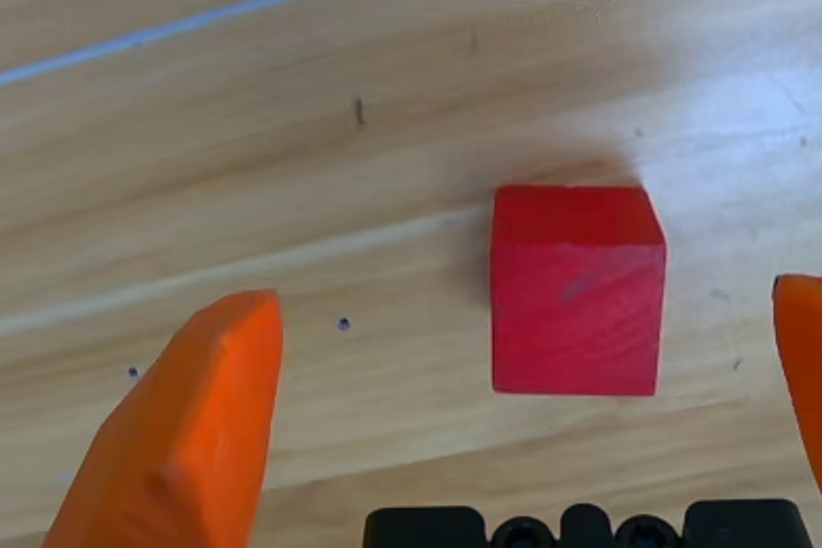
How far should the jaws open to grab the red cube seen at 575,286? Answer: Maybe 4.0 cm.
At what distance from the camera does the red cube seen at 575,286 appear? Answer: Its depth is about 19.1 cm.
